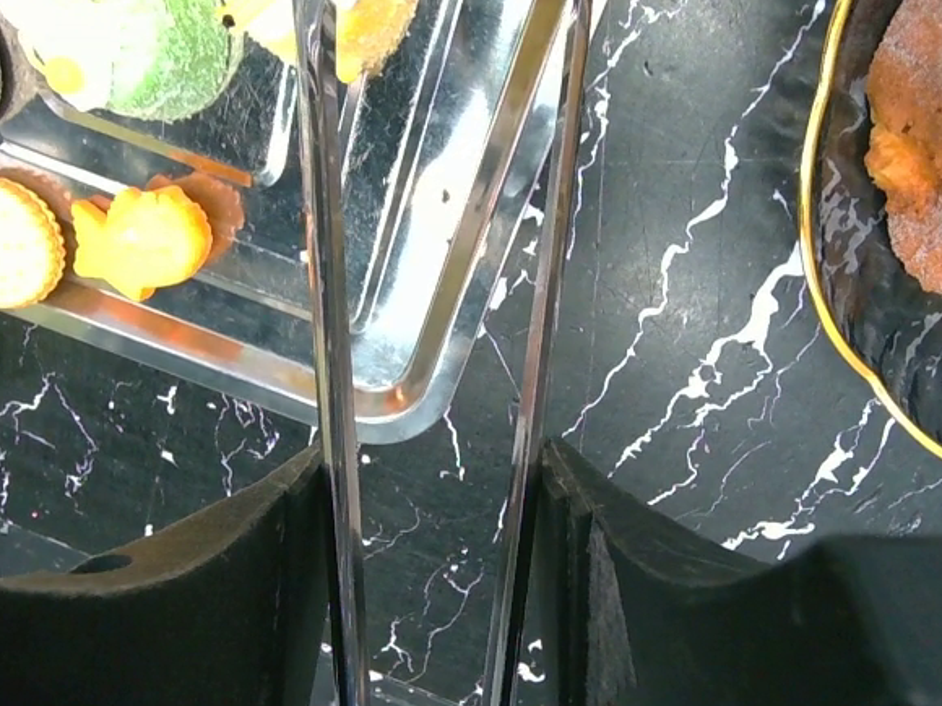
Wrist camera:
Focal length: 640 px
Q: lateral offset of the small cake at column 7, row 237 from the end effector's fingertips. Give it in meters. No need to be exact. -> Looks like 0.16 meters to the left.
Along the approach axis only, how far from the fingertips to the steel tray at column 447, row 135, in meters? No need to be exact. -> Approximately 0.11 meters.
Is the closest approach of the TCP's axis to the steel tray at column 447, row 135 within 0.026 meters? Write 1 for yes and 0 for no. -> 1
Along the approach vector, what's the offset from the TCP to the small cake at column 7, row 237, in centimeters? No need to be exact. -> It's 11 centimeters.
